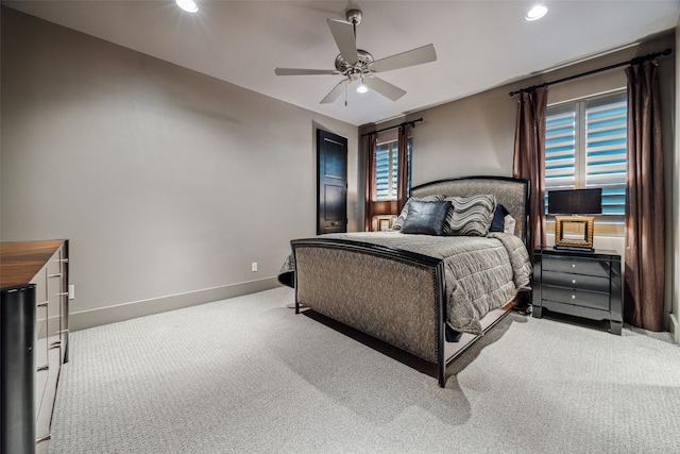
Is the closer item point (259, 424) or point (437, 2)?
point (259, 424)

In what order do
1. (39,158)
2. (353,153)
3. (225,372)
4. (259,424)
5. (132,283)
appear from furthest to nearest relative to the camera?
(353,153), (132,283), (39,158), (225,372), (259,424)

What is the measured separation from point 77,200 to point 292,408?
2.73 meters

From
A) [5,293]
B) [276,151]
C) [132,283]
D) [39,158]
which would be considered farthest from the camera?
[276,151]

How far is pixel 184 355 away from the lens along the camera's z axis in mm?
2121

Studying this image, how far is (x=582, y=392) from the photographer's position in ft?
5.37

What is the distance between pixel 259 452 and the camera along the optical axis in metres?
1.25

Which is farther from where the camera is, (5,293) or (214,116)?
(214,116)

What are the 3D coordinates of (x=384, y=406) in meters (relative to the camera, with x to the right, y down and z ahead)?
(0.25, 1.00, 1.53)

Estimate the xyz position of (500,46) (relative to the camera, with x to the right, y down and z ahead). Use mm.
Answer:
(1591, -1785, 2709)

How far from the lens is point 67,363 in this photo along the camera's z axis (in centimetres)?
200

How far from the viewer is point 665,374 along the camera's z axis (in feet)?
5.97

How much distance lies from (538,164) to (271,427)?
3.67m

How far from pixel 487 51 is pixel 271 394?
3.58 m

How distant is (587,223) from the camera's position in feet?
8.86

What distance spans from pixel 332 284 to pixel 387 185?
2925 mm

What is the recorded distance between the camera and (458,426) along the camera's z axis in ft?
4.55

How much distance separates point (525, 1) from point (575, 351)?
2755 millimetres

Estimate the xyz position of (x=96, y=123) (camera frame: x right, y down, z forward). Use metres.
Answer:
(-2.35, -1.00, 2.65)

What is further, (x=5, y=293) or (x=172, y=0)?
(x=172, y=0)

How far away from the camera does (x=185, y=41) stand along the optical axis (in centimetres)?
270

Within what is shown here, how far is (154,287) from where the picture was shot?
2.99 m

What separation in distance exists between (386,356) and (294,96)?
352 cm
